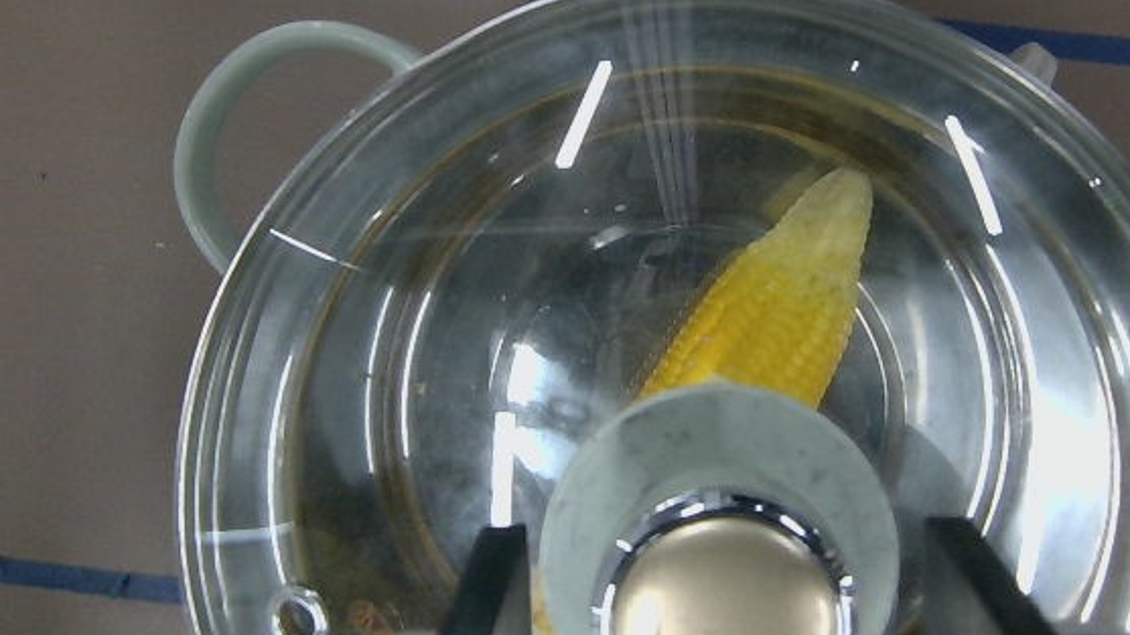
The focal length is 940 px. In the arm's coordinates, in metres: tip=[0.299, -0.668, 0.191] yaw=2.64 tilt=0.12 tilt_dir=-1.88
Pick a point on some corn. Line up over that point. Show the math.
Corn: pixel (767, 325)
Going straight down, the gripper lands at: (724, 569)
Gap right in the picture ≈ 0.017 m
Gap up in the picture ≈ 0.032 m
Picture right, in the arm's axes = (cos(yaw), sin(yaw)) = (cos(2.64), sin(2.64)) = (-0.877, 0.481)
Picture up, in the arm's axes = (-sin(yaw), cos(yaw)) = (-0.481, -0.877)
Move = gap right * picture right + gap up * picture up = 0.017 * (-0.877, 0.481) + 0.032 * (-0.481, -0.877) = (-0.030, -0.020) m
New position = tip + move = (0.299, -0.668) + (-0.030, -0.020) = (0.269, -0.688) m
Length of the move = sqrt((-0.030)^2 + (-0.020)^2) = 0.036 m
Lined up already (within 0.02 m)? 0.036 >= 0.02, so no
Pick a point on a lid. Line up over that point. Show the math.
Lid: pixel (471, 274)
Going straight down, the gripper lands at: (724, 569)
Gap right in the picture ≈ -0.069 m
Gap up in the picture ≈ 0.047 m
Picture right, in the arm's axes = (cos(yaw), sin(yaw)) = (cos(2.64), sin(2.64)) = (-0.877, 0.481)
Picture up, in the arm's axes = (-sin(yaw), cos(yaw)) = (-0.481, -0.877)
Move = gap right * picture right + gap up * picture up = -0.069 * (-0.877, 0.481) + 0.047 * (-0.481, -0.877) = (0.038, -0.074) m
New position = tip + move = (0.299, -0.668) + (0.038, -0.074) = (0.337, -0.742) m
Length of the move = sqrt(0.038^2 + (-0.074)^2) = 0.083 m
Lined up already (within 0.02 m)? 0.083 >= 0.02, so no
